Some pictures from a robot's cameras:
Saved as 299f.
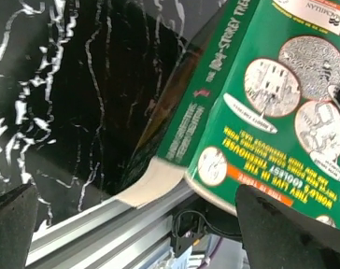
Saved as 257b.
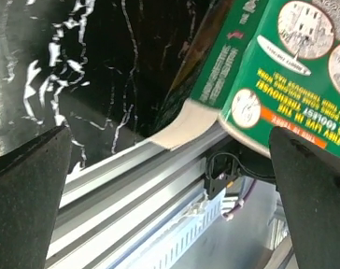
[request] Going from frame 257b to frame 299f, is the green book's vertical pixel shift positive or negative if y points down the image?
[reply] positive
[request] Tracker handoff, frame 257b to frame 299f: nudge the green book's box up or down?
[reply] down
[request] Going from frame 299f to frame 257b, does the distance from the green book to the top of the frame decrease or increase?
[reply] decrease
